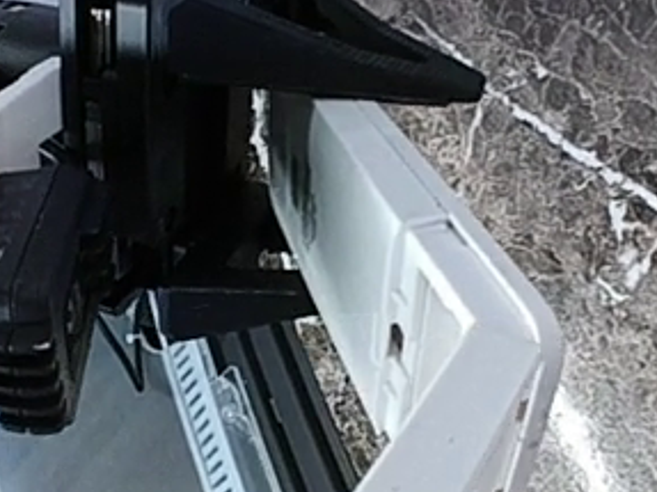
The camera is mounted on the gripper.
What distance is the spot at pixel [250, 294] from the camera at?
21 centimetres
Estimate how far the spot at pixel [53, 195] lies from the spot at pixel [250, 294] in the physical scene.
8 centimetres
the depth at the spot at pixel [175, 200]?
21 centimetres
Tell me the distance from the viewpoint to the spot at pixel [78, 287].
15 centimetres
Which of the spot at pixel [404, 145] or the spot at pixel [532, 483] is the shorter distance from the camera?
The spot at pixel [404, 145]
